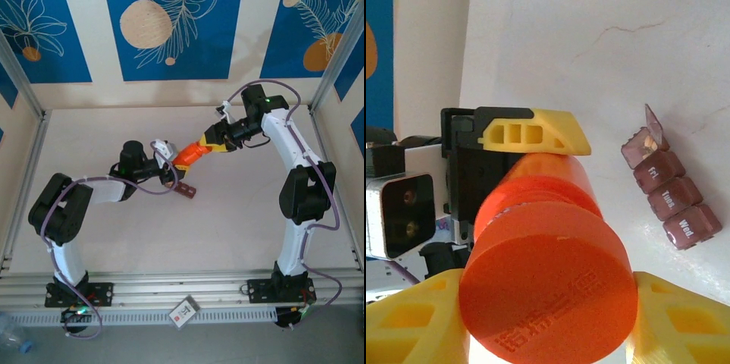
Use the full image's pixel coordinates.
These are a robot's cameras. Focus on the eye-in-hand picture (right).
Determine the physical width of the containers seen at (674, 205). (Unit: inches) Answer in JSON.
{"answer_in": 1}
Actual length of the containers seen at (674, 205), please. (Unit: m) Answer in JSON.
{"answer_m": 0.04}
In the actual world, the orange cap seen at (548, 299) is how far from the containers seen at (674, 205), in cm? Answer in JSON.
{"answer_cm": 22}
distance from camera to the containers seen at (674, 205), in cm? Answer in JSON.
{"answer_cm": 26}
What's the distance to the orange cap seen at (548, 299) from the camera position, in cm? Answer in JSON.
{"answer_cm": 8}
